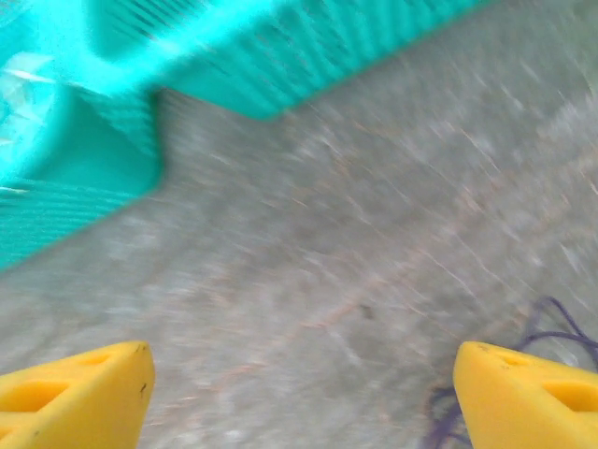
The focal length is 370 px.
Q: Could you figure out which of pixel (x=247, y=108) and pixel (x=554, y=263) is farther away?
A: pixel (x=247, y=108)
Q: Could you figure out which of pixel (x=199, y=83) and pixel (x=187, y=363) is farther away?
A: pixel (x=187, y=363)
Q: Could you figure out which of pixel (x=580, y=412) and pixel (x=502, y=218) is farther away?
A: pixel (x=502, y=218)
